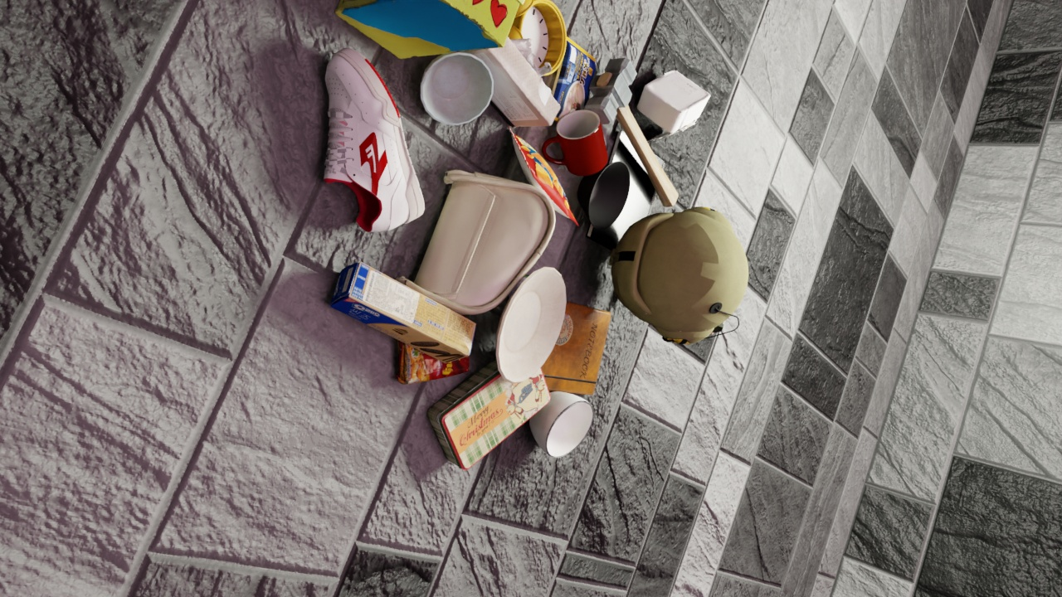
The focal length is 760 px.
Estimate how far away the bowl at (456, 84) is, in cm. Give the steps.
Endpoints: (419, 89), (493, 89)
Physical size ≈ 10.5 cm
Apparent size = 493 − 419 = 74 px
Depth = focal length × physical size / apparent size = 760 × 10.5 / 74 = 107.8 cm
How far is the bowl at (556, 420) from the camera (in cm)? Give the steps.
Endpoints: (580, 396), (541, 448)
Physical size ≈ 11.4 cm
Apparent size = √((580 − 541)² + (448 − 396)²) = 65 px
Depth = focal length × physical size / apparent size = 760 × 11.4 / 65 = 133.3 cm
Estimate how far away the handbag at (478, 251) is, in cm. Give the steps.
Endpoints: (510, 180), (456, 311)
Physical size ≈ 21.7 cm
Apparent size = √((510 − 456)² + (311 − 180)²) = 142 px
Depth = focal length × physical size / apparent size = 760 × 21.7 / 142 = 116.1 cm
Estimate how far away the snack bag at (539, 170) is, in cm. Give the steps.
Endpoints: (509, 129), (577, 224)
Physical size ≈ 18.7 cm
Apparent size = √((577 − 509)² + (224 − 129)²) = 117 px
Depth = focal length × physical size / apparent size = 760 × 18.7 / 117 = 121.5 cm
